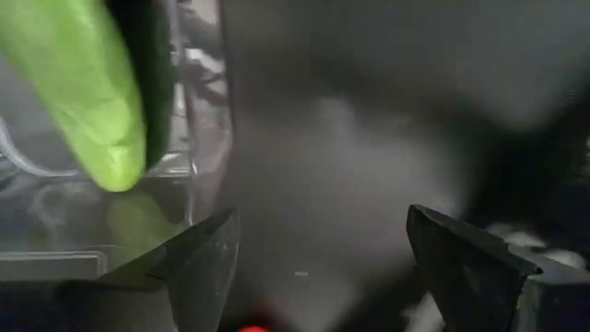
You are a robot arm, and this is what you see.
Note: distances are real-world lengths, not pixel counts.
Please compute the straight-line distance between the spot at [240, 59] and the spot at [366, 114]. around 3.3 in
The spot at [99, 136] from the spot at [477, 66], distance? around 8.5 in
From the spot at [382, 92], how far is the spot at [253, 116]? around 3.2 in
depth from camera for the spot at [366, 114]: around 7.5 in
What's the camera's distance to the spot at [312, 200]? around 8.4 in
